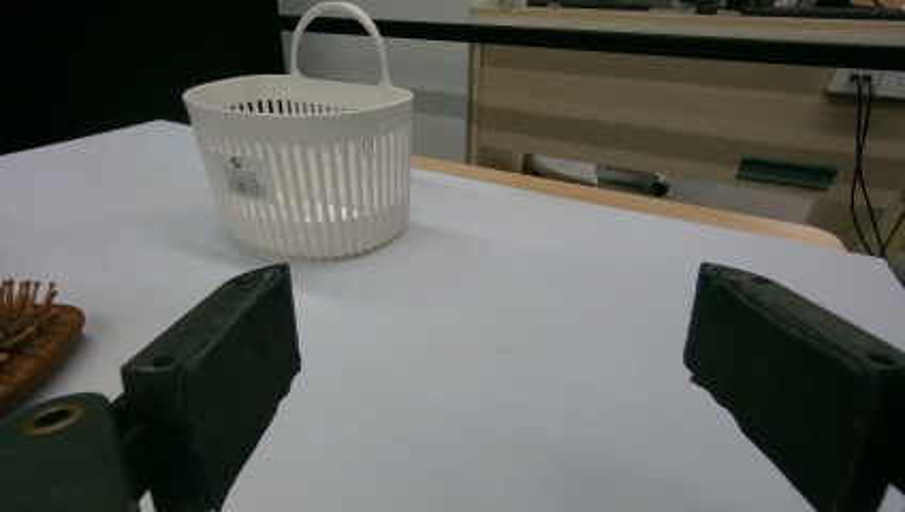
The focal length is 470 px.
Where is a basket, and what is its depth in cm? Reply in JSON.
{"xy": [304, 137], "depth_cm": 26.9}
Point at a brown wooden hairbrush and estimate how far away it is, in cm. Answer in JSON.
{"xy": [41, 325], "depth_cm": 22.6}
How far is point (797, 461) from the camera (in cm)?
7.2
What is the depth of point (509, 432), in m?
0.20
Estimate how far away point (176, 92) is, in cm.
144.4
